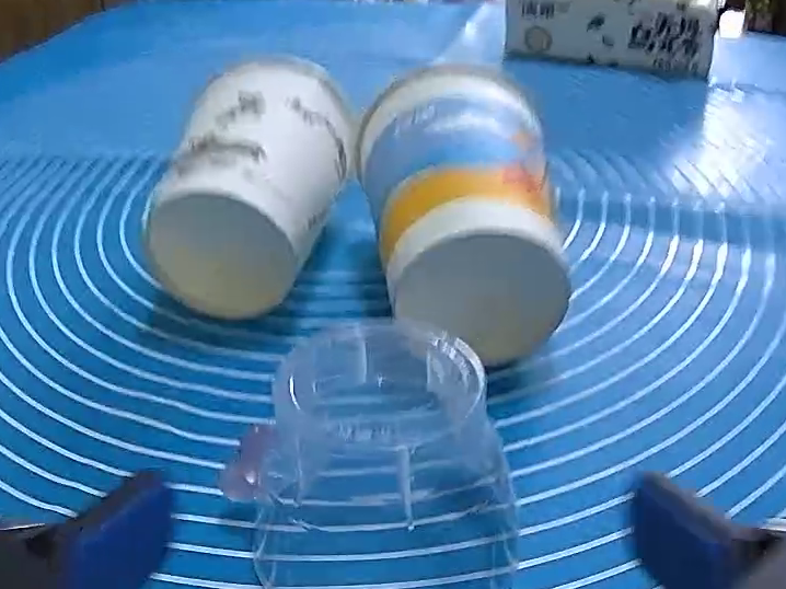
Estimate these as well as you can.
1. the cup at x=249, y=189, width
2.1 inches
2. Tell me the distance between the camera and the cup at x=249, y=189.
9.4 inches
